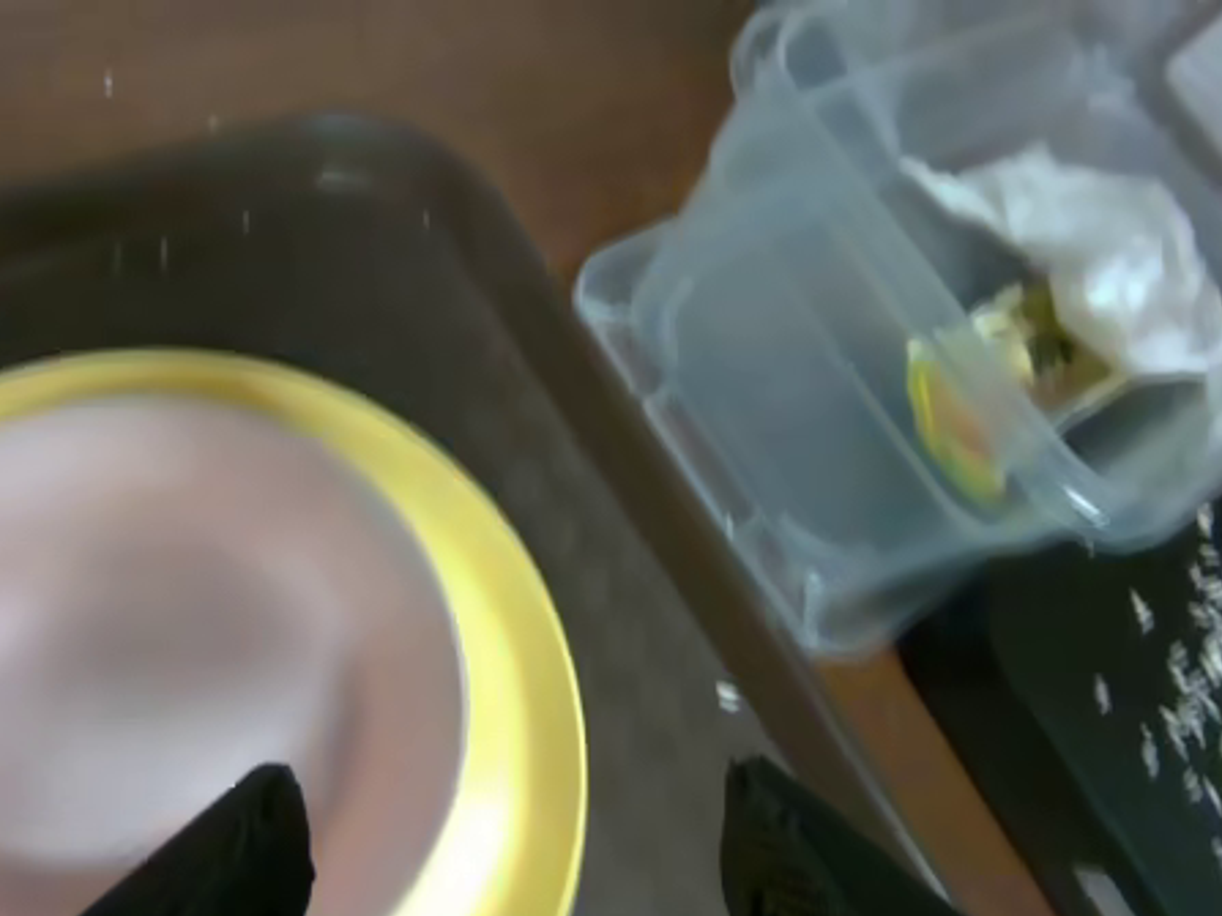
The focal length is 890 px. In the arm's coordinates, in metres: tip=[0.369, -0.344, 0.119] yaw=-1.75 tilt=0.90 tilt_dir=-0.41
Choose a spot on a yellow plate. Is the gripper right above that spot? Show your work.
Yellow plate: pixel (116, 657)
Spot straight below the gripper: (353, 842)
Offset right in the picture ≈ -0.058 m
Offset up in the picture ≈ 0.038 m
Picture right, in the arm's axes = (cos(yaw), sin(yaw)) = (cos(-1.75), sin(-1.75)) = (-0.178, -0.984)
Picture up, in the arm's axes = (-sin(yaw), cos(yaw)) = (0.984, -0.178)
Move = offset right · picture right + offset up · picture up = -0.058 · (-0.178, -0.984) + 0.038 · (0.984, -0.178) = (0.048, 0.050) m
Goal = tip + move = (0.369, -0.344) + (0.048, 0.050) = (0.417, -0.294) m
Distance to move = √(0.048² + 0.050²) = 0.069 m
Lined up (within 0.02 m)? 0.069 ≥ 0.02, so no
